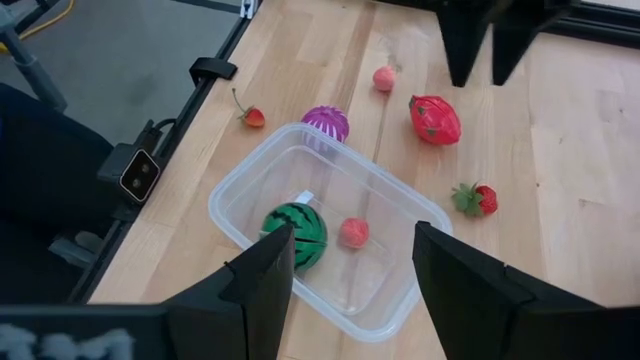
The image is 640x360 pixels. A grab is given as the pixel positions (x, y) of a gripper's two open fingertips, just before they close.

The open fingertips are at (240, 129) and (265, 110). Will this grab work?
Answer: Yes

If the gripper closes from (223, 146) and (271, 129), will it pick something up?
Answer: No

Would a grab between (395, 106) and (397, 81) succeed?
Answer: No

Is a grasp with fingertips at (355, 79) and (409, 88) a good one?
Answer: Yes

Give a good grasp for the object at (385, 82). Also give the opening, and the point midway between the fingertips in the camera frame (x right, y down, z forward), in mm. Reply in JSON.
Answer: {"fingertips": [[365, 79], [400, 87]], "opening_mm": 48, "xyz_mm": [82, -130, 428]}

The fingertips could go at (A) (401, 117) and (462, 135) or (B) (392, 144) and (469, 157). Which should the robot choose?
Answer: A

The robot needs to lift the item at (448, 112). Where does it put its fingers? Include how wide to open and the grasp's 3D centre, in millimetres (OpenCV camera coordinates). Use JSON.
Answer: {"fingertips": [[394, 119], [467, 132]], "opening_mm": 88, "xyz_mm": [133, -67, 391]}

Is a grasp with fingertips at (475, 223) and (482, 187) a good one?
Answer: Yes

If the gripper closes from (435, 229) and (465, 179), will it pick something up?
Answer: No

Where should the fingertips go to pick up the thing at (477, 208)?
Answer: [[461, 228], [489, 179]]

